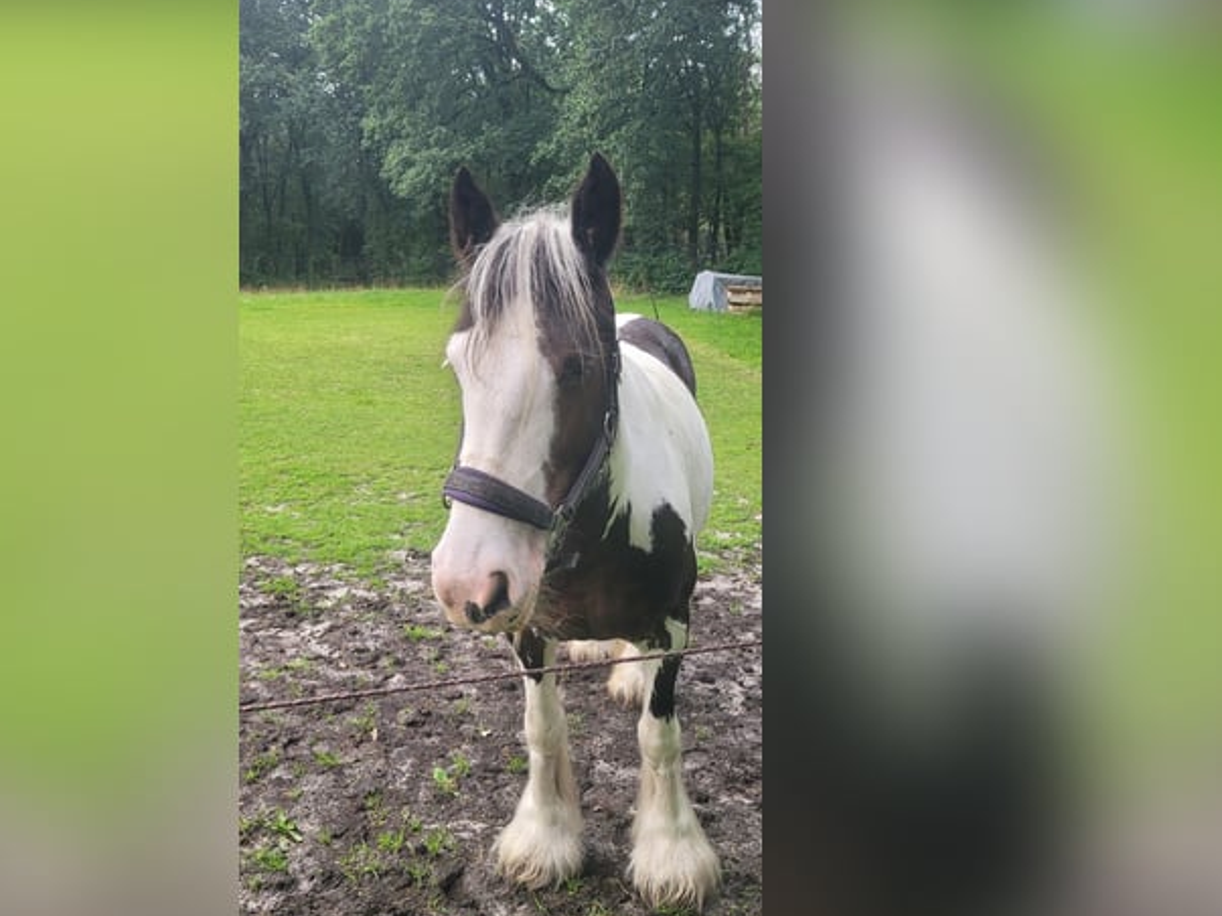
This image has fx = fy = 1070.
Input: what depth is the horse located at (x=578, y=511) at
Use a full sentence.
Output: The estimated depth of the horse located at (x=578, y=511) from the camera is 250.5 cm.
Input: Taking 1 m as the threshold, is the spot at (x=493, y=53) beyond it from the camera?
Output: yes
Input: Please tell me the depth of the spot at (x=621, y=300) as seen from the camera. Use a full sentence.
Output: The spot at (x=621, y=300) has a depth from the camera of 252.5 cm.
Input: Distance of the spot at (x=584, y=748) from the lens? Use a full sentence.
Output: The spot at (x=584, y=748) is at a depth of 273.6 cm.
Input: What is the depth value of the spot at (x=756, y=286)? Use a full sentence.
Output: Along the camera's viewing axis, the spot at (x=756, y=286) is 259.2 cm out.
